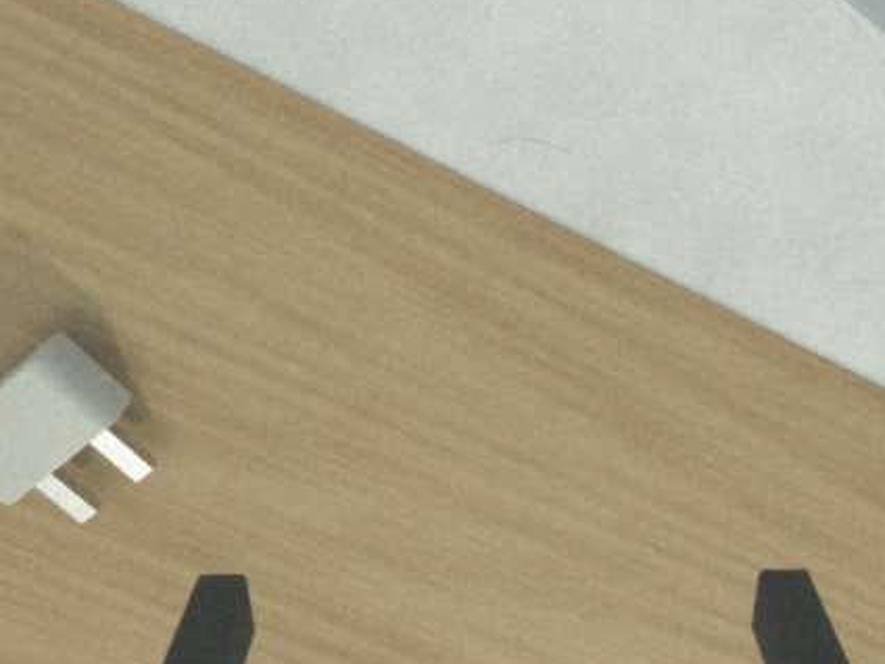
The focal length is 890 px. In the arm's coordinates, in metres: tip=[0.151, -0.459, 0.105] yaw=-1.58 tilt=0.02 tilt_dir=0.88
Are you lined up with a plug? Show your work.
Plug: at (44, 429)
Where the gripper would land: (503, 253)
Gap right in the picture ~ -0.114 m
Gap up in the picture ~ -0.039 m
Picture right, in the arm's axes = (cos(yaw), sin(yaw)) = (cos(-1.58), sin(-1.58)) = (-0.009, -1.000)
Picture up, in the arm's axes = (-sin(yaw), cos(yaw)) = (1.000, -0.009)
Move = gap right * picture right + gap up * picture up = -0.114 * (-0.009, -1.000) + (-0.039) * (1.000, -0.009) = (-0.038, 0.114) m
New position = tip + move = (0.151, -0.459) + (-0.038, 0.114) = (0.113, -0.345) m
Length of the move = sqrt((-0.038)**2 + 0.114**2) = 0.120 m
Lined up (within 0.02 m)? 0.120 >= 0.02, so no
